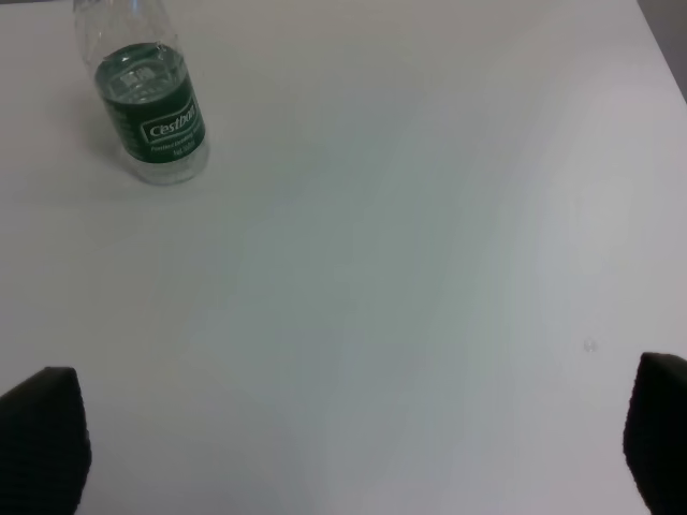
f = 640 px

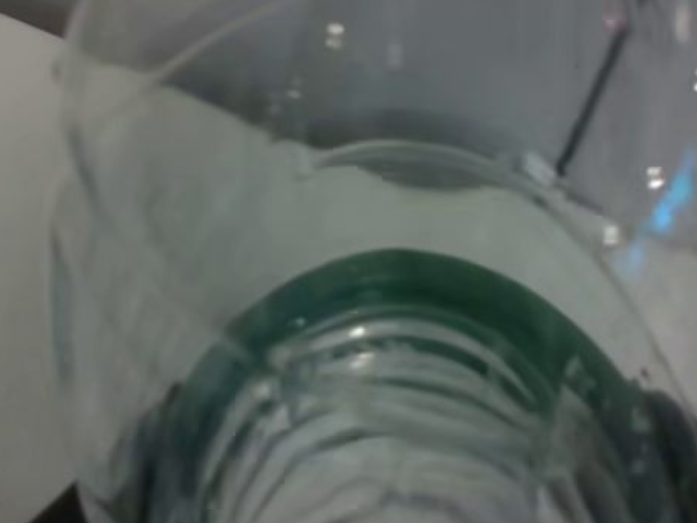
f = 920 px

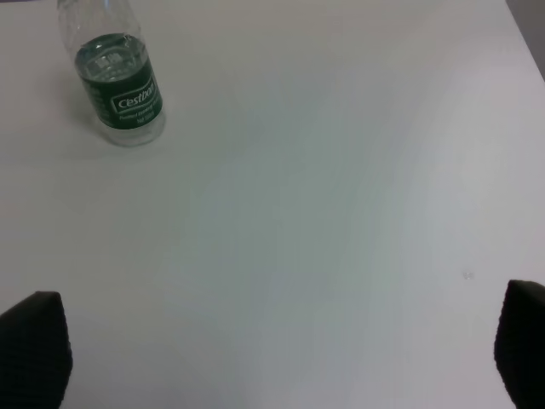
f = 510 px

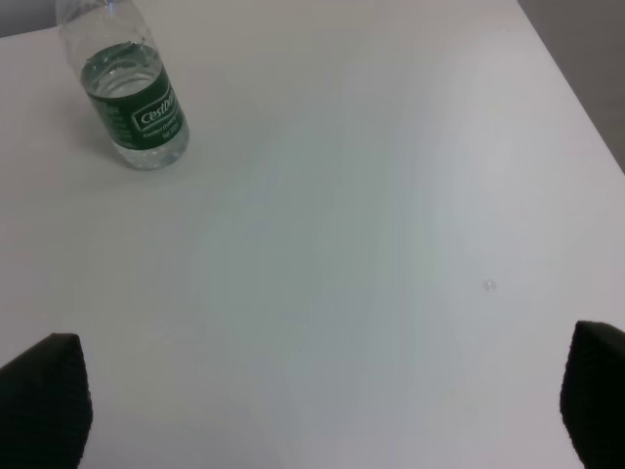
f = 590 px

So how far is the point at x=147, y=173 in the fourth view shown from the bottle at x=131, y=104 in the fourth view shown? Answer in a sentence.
Between the point at x=147, y=173 in the fourth view shown and the bottle at x=131, y=104 in the fourth view shown, the distance is 2.9 inches.
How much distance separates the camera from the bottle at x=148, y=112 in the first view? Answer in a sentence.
The distance between the lens and the bottle at x=148, y=112 in the first view is 16.2 inches.
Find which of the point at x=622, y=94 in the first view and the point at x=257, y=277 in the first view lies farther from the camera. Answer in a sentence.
Measured from the camera, the farther of the point at x=622, y=94 in the first view and the point at x=257, y=277 in the first view is the point at x=622, y=94 in the first view.
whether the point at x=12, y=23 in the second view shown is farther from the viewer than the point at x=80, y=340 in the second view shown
Yes.
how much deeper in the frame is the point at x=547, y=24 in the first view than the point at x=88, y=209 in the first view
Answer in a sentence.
Compared with the point at x=88, y=209 in the first view, the point at x=547, y=24 in the first view is farther from the lens by 4.9 inches.
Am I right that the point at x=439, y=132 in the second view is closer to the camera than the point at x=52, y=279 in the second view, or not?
No.
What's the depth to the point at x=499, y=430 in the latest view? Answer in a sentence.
The picture puts the point at x=499, y=430 in the latest view at a depth of 13.3 inches.
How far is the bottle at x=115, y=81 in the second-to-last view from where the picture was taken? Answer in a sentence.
The camera's distance to the bottle at x=115, y=81 in the second-to-last view comes out to 16.0 inches.
